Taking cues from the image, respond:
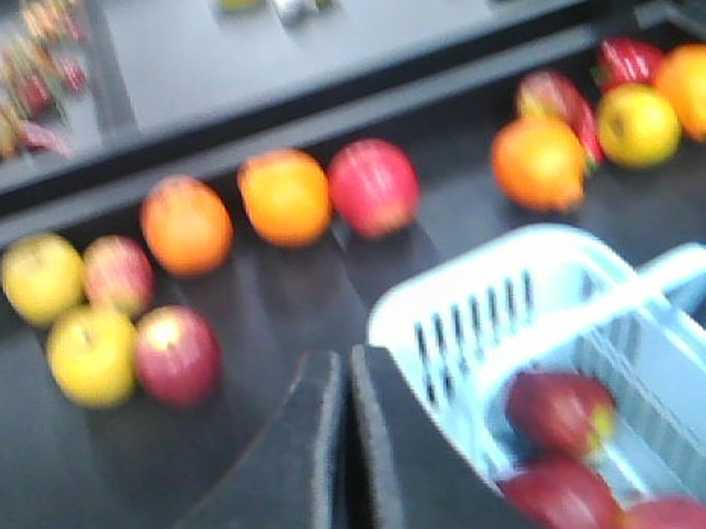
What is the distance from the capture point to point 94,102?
110.8 cm

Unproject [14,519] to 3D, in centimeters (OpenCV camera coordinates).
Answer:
(-28.3, 21.2, 64.7)

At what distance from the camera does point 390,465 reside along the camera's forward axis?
84mm

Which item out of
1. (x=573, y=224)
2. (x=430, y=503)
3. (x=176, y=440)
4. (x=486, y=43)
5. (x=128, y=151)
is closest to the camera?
(x=430, y=503)

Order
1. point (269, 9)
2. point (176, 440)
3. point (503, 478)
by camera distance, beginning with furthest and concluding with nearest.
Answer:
1. point (269, 9)
2. point (176, 440)
3. point (503, 478)

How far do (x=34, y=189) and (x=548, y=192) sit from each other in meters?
0.596

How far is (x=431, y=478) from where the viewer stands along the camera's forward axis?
8.2cm

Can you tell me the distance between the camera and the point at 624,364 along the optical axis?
0.579 m

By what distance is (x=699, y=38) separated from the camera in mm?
897

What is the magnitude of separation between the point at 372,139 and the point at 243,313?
27.0 cm

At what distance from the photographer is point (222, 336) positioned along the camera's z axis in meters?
0.760

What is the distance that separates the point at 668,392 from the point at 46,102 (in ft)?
3.067

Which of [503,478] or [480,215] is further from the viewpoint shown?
[480,215]

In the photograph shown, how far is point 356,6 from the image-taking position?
47.30 inches

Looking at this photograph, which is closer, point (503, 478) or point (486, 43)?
point (503, 478)

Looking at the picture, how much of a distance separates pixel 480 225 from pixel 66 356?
0.438 m

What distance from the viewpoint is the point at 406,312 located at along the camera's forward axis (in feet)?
1.845

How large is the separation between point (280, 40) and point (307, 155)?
0.374 meters

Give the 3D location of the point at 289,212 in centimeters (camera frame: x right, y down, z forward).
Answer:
(-6.7, -5.5, 78.6)

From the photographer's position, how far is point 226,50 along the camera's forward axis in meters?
1.165

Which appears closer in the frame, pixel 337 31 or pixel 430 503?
pixel 430 503

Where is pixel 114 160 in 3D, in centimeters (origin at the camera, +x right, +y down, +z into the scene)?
(-29.0, -12.7, 90.7)

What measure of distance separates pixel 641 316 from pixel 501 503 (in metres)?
0.494
